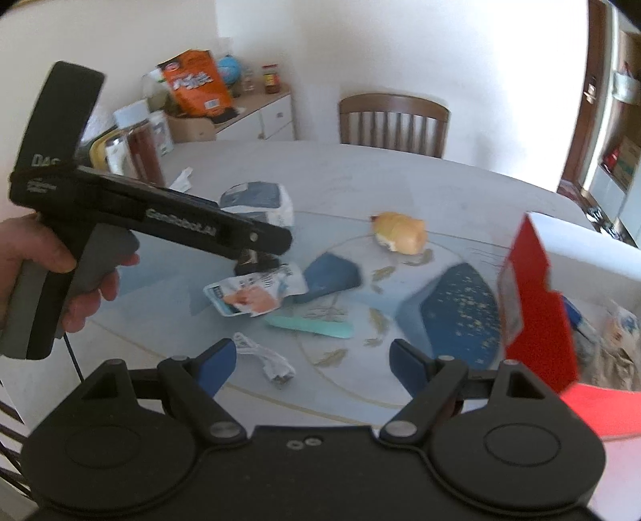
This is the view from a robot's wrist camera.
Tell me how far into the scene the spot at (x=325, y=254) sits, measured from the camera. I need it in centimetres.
39.1 cm
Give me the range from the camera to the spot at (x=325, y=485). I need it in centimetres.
4.2 cm
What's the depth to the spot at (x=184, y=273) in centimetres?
37.8 cm
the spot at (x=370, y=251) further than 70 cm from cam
No
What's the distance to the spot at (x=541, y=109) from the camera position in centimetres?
82.3 cm
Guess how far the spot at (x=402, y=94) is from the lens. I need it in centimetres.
103.8 cm
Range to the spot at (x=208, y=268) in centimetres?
38.3 cm
